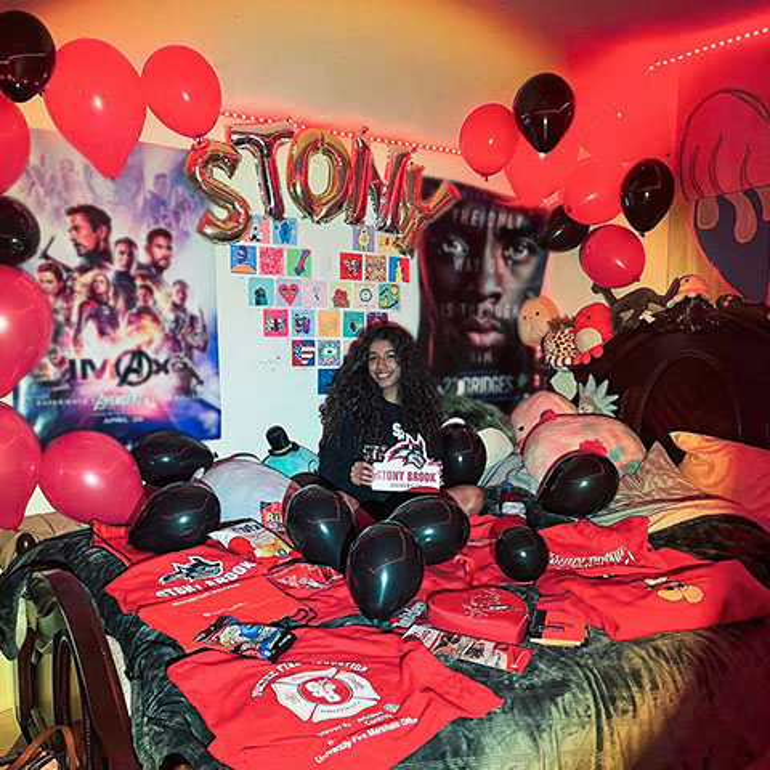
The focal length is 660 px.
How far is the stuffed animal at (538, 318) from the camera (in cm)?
365.2
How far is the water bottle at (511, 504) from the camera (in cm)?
248.0
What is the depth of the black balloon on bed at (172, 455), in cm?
252.7
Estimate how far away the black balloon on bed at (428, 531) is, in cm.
192.0
